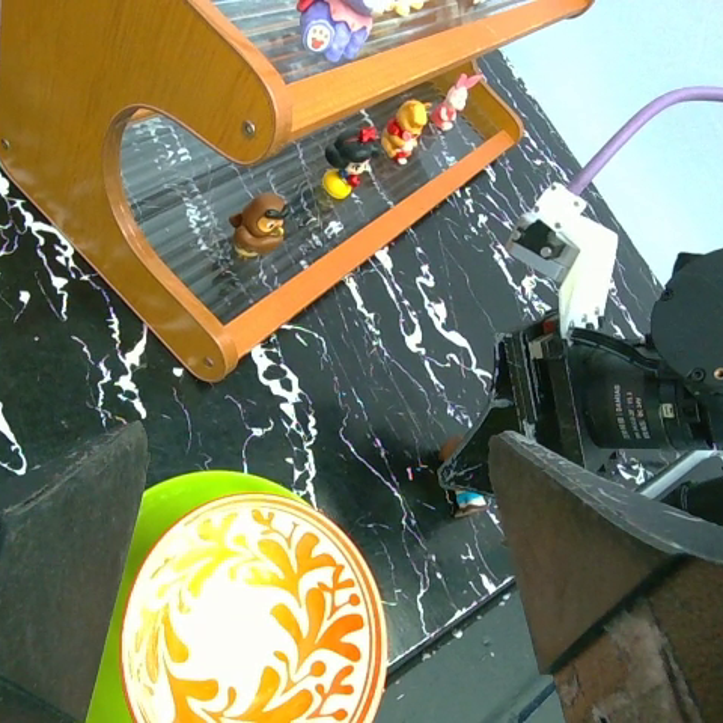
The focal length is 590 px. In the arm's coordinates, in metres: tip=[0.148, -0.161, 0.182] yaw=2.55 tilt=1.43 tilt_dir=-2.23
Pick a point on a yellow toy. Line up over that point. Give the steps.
Yellow toy: at (398, 142)
Spot straight below the gripper: (179, 551)
Error right in the image ≈ 0.137 m
Error up in the image ≈ 0.361 m
Image right, in the arm's axes = (cos(yaw), sin(yaw)) = (cos(2.55), sin(2.55)) = (-0.830, 0.558)
Image up, in the arm's axes = (-sin(yaw), cos(yaw)) = (-0.558, -0.830)
Move = error right * image right + error up * image up = 0.137 * (-0.830, 0.558) + 0.361 * (-0.558, -0.830) = (-0.315, -0.223) m
Goal = tip + move = (0.148, -0.161) + (-0.315, -0.223) = (-0.167, -0.384) m
Distance to move = sqrt((-0.315)^2 + (-0.223)^2) = 0.386 m
Lined up before the move (within 0.02 m)? 0.386 >= 0.02, so no
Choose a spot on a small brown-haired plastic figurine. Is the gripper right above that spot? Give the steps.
Small brown-haired plastic figurine: at (258, 225)
Spot straight below the gripper: (179, 551)
Error right in the image ≈ 0.017 m
Error up in the image ≈ 0.190 m
Image right, in the arm's axes = (cos(yaw), sin(yaw)) = (cos(2.55), sin(2.55)) = (-0.830, 0.558)
Image up, in the arm's axes = (-sin(yaw), cos(yaw)) = (-0.558, -0.830)
Move = error right * image right + error up * image up = 0.017 * (-0.830, 0.558) + 0.190 * (-0.558, -0.830) = (-0.120, -0.148) m
Goal = tip + move = (0.148, -0.161) + (-0.120, -0.148) = (0.028, -0.309) m
Distance to move = sqrt((-0.120)^2 + (-0.148)^2) = 0.191 m
Lined up (within 0.02 m)? 0.191 >= 0.02, so no
